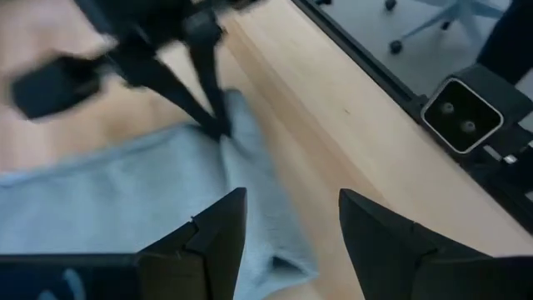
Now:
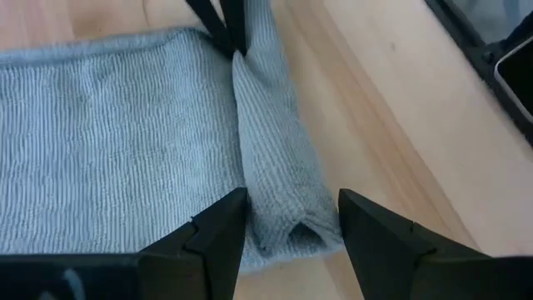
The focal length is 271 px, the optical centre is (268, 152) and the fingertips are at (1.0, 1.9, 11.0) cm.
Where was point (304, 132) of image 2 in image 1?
[281, 189]
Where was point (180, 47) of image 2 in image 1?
[181, 139]
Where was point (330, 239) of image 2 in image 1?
[306, 267]
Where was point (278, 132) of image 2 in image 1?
[259, 192]
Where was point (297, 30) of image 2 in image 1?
[270, 110]
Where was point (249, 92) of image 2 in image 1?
[236, 167]
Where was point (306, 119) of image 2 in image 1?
[284, 178]
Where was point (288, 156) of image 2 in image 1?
[264, 210]
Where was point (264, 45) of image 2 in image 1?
[244, 127]
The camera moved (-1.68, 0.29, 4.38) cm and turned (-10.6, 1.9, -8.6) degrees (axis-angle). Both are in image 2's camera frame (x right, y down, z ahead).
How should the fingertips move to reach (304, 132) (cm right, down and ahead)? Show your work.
Match in image 1: (281, 189)
Lens distortion: small
Without the rotation = (281, 189) rotated by (10.6, -1.9, 8.6) degrees = (270, 140)
Parallax in x = 270 - 304 = -34 px
Pixels from centre = 270 - 268 = 2 px
Depth = (focal length * move right - pixels from centre * move ahead) / parallax = (271 * (-1.68) - 2 * 4.38) / (-34) = (-455.28 - 8.76) / (-34) = -464.04 / (-34) = 13.6 cm
Right of the camera = (x - centre x) * depth / focal length = (304 - 268) * 13.6 / 271 = 1.8 cm
Down from the camera = (y - centre y) * depth / focal length = (132 - 152) * 13.6 / 271 = -1.0 cm
Offset = (right, down, depth) - fingertips = (1.8, -1.0, 13.6) - (1.0, 1.9, 11.0) = (0.8, -2.9, 2.6) cm
Between the fingers? no
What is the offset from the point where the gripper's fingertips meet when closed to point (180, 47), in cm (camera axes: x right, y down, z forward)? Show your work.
Match in image 1: (181, 139)
Lens distortion: small
Without the rotation = (181, 139) rotated by (10.6, -1.9, 8.6) degrees = (175, 73)
Parallax in y = 73 - 47 = 26 px
Pixels from centre = 73 - 152 = -79 px
Depth = (focal length * move down - pixels from centre * move ahead) / parallax = (271 * 0.29 - (-79) * 4.38) / 26 = (78.59 - (-346.02)) / 26 = 424.61 / 26 = 16.3 cm
Right of the camera = (x - centre x) * depth / focal length = (180 - 268) * 16.3 / 271 = -5.3 cm
Down from the camera = (y - centre y) * depth / focal length = (47 - 152) * 16.3 / 271 = -6.3 cm
Offset = (right, down, depth) - fingertips = (-5.3, -6.3, 16.3) - (1.0, 1.9, 11.0) = (-6.3, -8.2, 5.3) cm
Between the fingers? no
